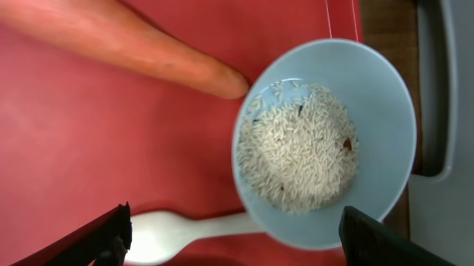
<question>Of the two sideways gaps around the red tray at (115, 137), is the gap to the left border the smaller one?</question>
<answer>Yes</answer>
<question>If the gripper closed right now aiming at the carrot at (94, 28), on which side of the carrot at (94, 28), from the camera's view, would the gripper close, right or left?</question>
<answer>Right</answer>
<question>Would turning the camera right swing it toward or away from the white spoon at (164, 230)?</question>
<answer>Away from</answer>
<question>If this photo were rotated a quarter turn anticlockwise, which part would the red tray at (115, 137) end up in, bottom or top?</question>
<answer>Bottom</answer>
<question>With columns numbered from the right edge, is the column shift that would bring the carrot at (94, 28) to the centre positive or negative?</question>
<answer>Negative</answer>
